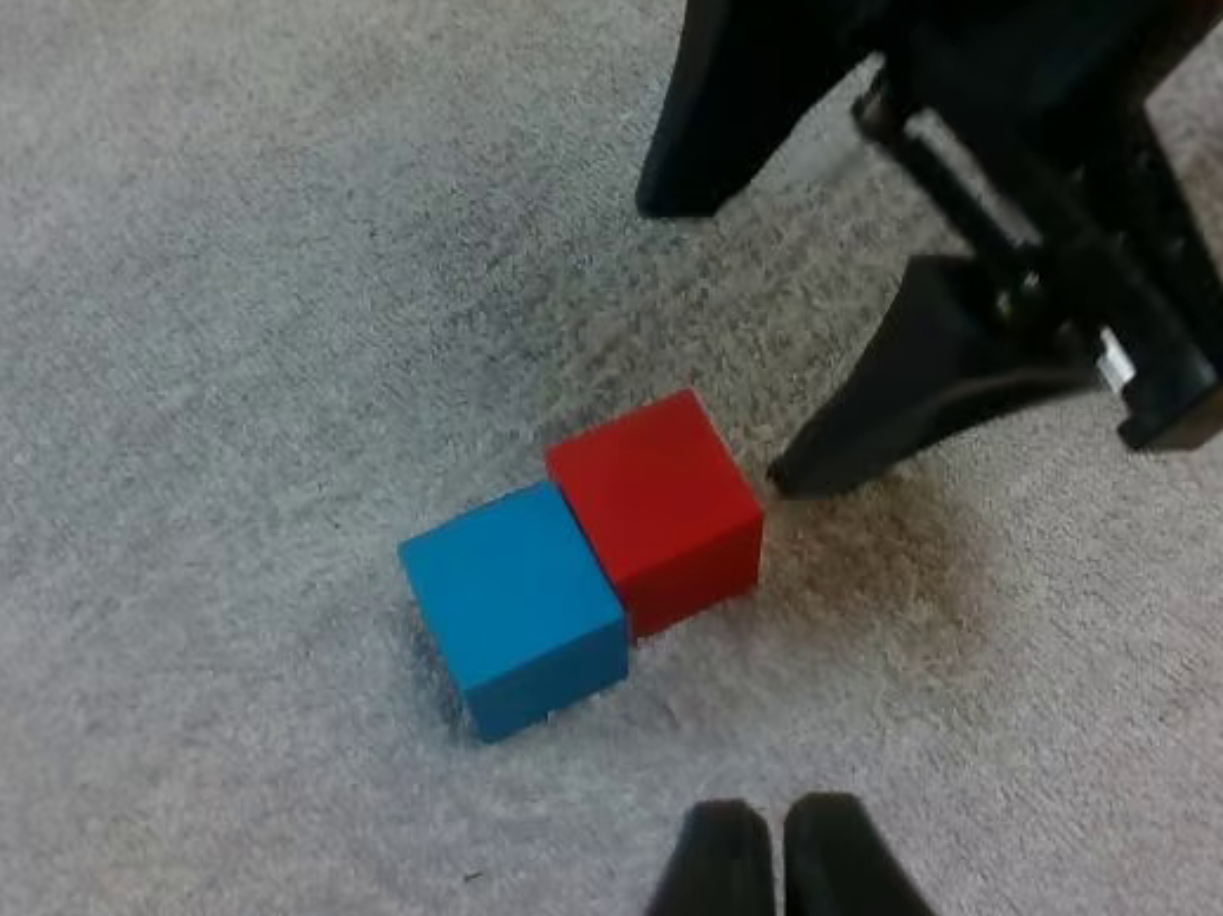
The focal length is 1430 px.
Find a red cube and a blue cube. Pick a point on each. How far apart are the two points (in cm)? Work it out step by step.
Red cube: pixel (662, 501), depth ≈ 33.0 cm
Blue cube: pixel (520, 610), depth ≈ 31.9 cm
Difference in the image plane ≈ 3.9 cm
Depth difference = 33.0 - 31.9 = 1.1 cm
Straight-line distance = √(difference in the image plane² + depth difference²) = √(3.9² + 1.1²) = 4.1 cm
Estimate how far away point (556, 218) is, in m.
0.418
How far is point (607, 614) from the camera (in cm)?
31.8
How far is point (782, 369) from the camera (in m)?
0.394
